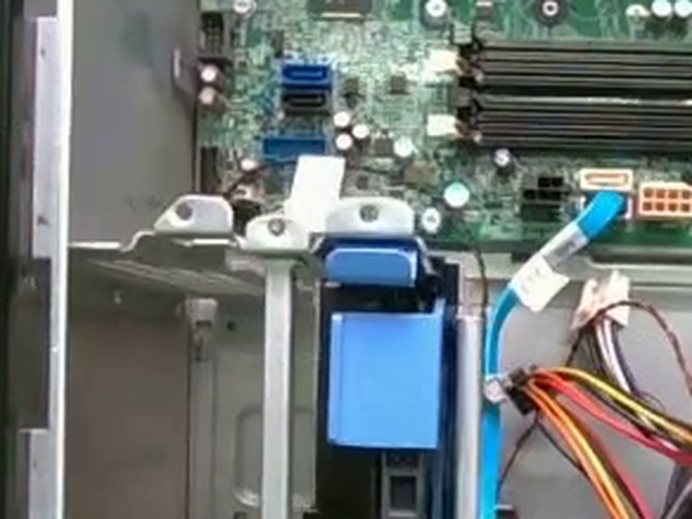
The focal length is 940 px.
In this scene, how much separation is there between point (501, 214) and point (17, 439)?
189mm

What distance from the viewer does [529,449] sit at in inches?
12.65

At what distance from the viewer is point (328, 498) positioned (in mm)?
185

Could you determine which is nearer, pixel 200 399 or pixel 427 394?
pixel 427 394

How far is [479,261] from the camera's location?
32.6 centimetres

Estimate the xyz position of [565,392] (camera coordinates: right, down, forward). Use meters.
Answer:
(0.066, 0.040, 0.277)

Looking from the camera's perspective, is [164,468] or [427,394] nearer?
[427,394]

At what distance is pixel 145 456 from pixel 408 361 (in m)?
0.14

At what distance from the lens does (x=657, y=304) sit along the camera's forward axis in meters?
0.32

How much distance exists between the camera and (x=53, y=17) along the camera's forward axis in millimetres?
188

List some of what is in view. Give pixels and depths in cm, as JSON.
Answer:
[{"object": "disk", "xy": [377, 505], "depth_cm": 18.4}]

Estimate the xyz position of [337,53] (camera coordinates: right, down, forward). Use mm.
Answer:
(-2, -70, 335)

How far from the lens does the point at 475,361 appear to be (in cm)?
19.1

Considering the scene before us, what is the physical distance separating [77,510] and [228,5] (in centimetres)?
18.3

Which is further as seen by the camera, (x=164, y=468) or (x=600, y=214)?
(x=164, y=468)

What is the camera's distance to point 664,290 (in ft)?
1.05

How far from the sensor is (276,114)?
335 mm

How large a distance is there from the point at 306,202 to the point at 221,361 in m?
0.10
